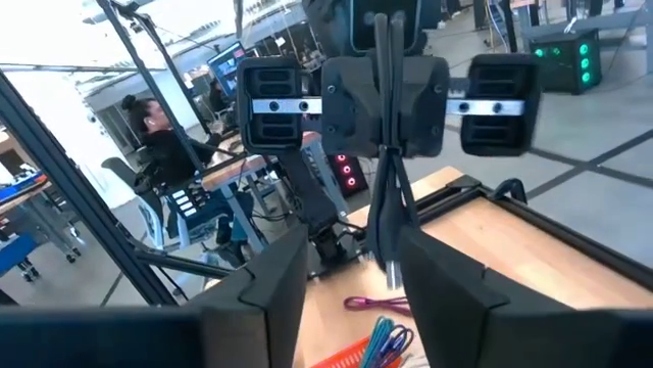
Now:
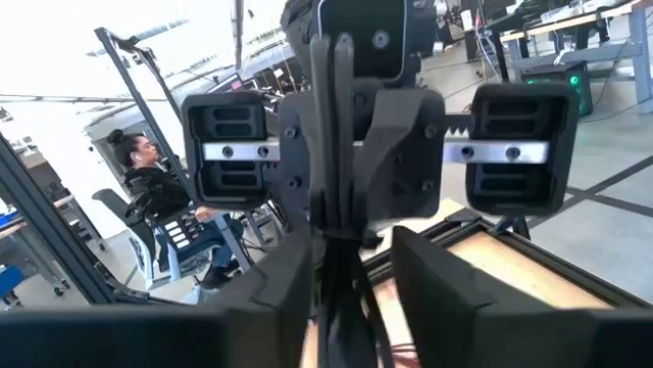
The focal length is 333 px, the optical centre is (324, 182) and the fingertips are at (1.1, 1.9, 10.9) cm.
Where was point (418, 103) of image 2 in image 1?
[431, 67]
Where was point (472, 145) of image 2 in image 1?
[468, 102]
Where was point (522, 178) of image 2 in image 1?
[504, 129]
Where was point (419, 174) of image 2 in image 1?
[430, 121]
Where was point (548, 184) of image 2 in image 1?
[523, 133]
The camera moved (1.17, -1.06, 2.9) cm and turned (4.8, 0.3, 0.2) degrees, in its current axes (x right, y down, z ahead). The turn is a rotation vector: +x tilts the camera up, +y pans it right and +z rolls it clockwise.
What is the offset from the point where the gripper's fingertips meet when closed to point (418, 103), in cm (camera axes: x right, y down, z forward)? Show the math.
Match in image 1: (431, 67)
Lens distortion: small
With the camera's turn undone = (431, 67) rotated by (-4.8, -0.3, -0.2) degrees = (426, 97)
Disparity in x = 426 − 418 = 8 px, too small to triangulate
Depth ≈ 14.2 cm
Right of the camera = (x − centre x) × depth / focal length = (418 − 324) × 14.2 / 333 = 4.0 cm
Down from the camera = (y − centre y) × depth / focal length = (103 − 182) × 14.2 / 333 = -3.4 cm
Offset = (right, down, depth) − fingertips = (4.0, -3.4, 14.2) − (1.1, 1.9, 10.9) = (2.9, -5.3, 3.3) cm
Between the fingers? no
